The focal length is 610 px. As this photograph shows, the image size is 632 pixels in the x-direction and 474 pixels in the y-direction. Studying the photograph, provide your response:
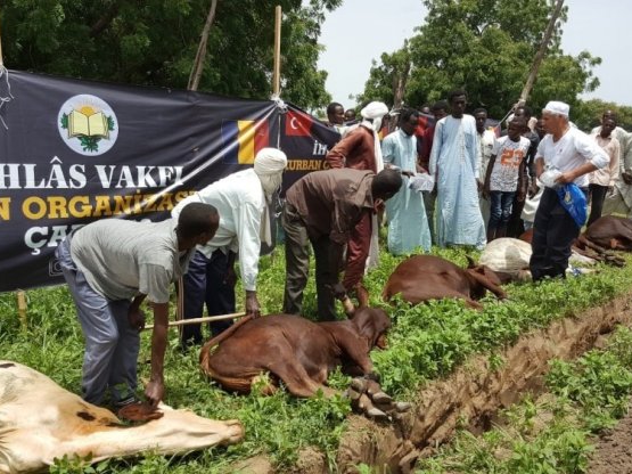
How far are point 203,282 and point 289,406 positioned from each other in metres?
1.26

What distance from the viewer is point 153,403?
3242 millimetres

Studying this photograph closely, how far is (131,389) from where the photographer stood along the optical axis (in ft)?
12.4

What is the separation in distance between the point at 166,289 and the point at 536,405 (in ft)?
11.0

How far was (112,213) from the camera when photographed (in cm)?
507

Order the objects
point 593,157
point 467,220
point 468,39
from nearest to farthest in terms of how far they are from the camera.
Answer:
point 593,157 < point 467,220 < point 468,39

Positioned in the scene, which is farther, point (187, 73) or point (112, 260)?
point (187, 73)

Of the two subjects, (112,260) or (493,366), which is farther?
(493,366)

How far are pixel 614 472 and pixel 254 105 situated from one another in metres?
4.46

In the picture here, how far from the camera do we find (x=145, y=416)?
3.19 meters

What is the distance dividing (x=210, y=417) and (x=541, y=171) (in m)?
4.90

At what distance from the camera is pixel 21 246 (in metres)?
4.59

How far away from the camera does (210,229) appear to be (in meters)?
3.19

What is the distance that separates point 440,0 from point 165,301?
3029 centimetres

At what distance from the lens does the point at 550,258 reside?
6.68m

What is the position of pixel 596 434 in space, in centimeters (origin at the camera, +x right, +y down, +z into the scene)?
(202, 143, 448)

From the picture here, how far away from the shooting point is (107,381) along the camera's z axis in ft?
12.2

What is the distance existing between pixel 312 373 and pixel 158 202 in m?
2.25

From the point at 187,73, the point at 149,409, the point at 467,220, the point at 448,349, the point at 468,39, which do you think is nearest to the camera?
the point at 149,409

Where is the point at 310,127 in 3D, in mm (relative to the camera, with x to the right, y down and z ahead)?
(-67, -1275, 7137)

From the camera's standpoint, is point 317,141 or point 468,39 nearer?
point 317,141

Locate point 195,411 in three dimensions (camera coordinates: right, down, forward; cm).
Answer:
(-72, 105, 367)

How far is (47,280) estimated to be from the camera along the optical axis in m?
4.82
